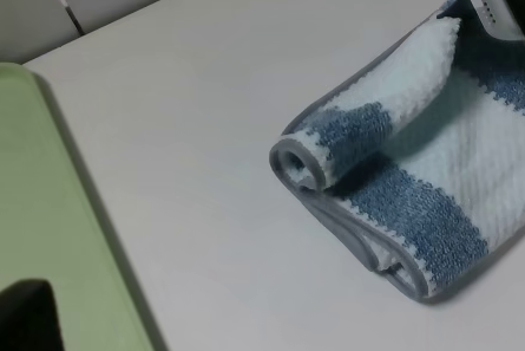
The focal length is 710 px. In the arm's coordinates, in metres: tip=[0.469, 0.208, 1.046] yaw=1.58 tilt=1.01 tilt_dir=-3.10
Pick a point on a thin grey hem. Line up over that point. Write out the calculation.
Thin grey hem: at (354, 234)
Going straight down, the gripper lands: below the picture
Offset right in the picture ≈ -0.001 m
Offset up in the picture ≈ 0.164 m
Picture right, in the arm's axes = (cos(yaw), sin(yaw)) = (cos(1.58), sin(1.58)) = (-0.009, 1.000)
Picture up, in the arm's axes = (-sin(yaw), cos(yaw)) = (-1.000, -0.009)
Move = offset right * picture right + offset up * picture up = -0.001 * (-0.009, 1.000) + 0.164 * (-1.000, -0.009) = (-0.164, -0.002) m
Target = tip + move = (0.469, 0.208) + (-0.164, -0.002) = (0.305, 0.206) m
Length of the move = sqrt((-0.164)^2 + (-0.002)^2) = 0.164 m
Lined up before moving (within 0.02 m)? 0.164 >= 0.02, so no
